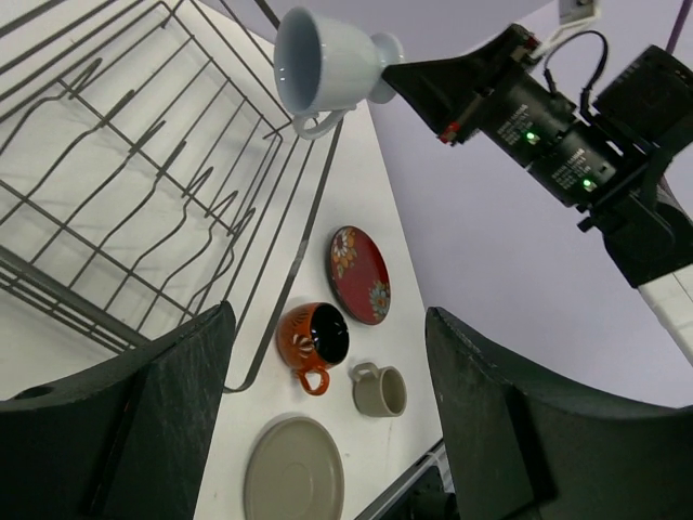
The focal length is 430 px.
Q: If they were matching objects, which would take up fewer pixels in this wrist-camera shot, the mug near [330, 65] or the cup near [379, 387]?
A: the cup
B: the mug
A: A: the cup
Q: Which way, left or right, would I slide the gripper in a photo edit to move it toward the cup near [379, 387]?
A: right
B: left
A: A: right
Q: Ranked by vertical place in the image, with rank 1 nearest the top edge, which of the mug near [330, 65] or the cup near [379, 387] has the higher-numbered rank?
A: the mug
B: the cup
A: B: the cup
